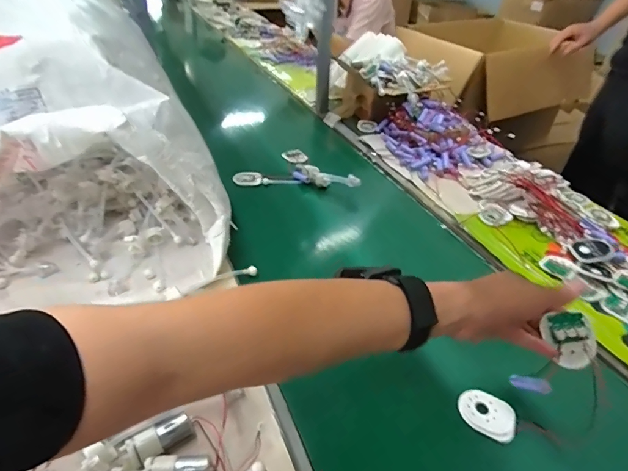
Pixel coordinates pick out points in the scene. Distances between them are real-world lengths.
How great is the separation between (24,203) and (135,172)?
0.168 m

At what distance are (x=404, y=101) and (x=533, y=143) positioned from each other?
53.61 inches

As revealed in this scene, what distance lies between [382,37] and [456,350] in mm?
1053

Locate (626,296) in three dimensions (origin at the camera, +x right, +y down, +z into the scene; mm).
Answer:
(470, 91, 574)

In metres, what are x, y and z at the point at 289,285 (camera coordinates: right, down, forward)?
(-0.017, 0.036, 0.270)

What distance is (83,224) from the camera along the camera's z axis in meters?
0.639

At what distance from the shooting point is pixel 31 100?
0.587 meters

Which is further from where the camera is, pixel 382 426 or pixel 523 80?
pixel 523 80

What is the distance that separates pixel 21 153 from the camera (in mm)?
508

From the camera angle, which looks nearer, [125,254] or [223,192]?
[125,254]

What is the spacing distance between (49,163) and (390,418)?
55.2 cm

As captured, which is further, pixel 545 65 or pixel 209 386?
pixel 545 65

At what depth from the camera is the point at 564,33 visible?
1.435 m

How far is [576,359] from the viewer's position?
399 mm

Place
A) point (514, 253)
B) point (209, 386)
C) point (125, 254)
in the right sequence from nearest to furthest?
point (209, 386) → point (125, 254) → point (514, 253)

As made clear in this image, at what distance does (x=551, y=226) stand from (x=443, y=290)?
506 mm

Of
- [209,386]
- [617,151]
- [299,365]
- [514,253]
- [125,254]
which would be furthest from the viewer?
[617,151]

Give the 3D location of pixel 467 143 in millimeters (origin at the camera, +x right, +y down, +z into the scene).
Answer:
(386, -231, 959)

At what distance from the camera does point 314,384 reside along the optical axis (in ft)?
1.464

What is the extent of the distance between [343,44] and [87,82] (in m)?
1.054

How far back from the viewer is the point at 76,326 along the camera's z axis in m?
0.210

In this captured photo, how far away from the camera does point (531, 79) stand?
1451 mm

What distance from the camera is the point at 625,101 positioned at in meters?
1.266
